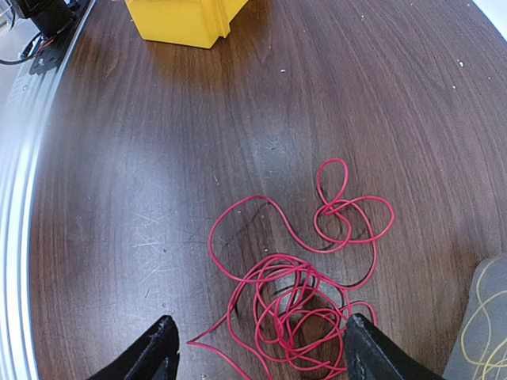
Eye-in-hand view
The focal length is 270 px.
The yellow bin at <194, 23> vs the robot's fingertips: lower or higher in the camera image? higher
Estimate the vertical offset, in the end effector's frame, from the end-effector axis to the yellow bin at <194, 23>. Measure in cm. up 14.7
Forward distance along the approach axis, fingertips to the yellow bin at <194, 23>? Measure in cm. 21.6
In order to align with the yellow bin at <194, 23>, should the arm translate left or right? left
